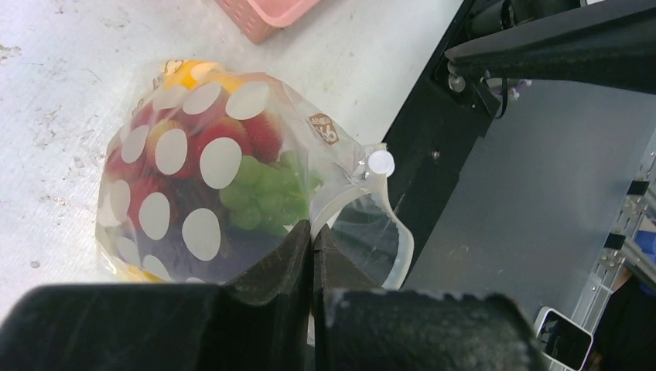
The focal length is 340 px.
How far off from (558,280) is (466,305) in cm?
70.0

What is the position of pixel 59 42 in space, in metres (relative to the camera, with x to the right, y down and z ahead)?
(-0.241, -0.132, 0.298)

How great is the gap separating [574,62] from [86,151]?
368 millimetres

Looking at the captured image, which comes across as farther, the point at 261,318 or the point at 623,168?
the point at 623,168

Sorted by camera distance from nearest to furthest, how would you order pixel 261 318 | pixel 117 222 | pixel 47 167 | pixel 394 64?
pixel 261 318 → pixel 117 222 → pixel 47 167 → pixel 394 64

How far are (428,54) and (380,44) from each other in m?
0.076

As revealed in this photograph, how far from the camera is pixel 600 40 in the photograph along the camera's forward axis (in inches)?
3.86

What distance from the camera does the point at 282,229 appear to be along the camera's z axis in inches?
6.20

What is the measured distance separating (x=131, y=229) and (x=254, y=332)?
20.4 cm

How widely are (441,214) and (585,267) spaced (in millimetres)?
370

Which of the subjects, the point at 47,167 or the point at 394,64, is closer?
the point at 47,167

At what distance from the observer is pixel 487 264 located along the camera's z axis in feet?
1.694

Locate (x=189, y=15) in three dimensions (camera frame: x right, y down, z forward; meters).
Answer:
(-0.139, -0.177, 0.336)

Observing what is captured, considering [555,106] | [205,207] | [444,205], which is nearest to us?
[205,207]

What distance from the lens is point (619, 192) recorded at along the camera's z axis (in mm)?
638

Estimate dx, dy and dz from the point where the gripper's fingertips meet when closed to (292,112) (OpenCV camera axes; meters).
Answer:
(-0.013, -0.058, 0.031)

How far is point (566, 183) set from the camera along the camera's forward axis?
578 millimetres

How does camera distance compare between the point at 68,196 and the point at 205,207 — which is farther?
the point at 68,196

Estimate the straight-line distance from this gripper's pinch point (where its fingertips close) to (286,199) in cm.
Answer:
2.0

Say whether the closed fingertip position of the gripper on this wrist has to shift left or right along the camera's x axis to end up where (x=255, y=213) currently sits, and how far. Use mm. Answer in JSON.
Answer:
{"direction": "left", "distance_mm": 30}

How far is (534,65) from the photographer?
11.0cm

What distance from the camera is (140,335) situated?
30 millimetres

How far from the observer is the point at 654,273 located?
26.10 inches

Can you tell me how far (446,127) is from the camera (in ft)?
1.519

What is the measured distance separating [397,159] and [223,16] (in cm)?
26.1

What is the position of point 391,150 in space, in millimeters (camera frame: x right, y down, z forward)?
(84, -51, 433)

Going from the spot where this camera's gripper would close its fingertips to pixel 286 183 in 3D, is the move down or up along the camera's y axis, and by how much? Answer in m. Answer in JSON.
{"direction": "up", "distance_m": 0.020}
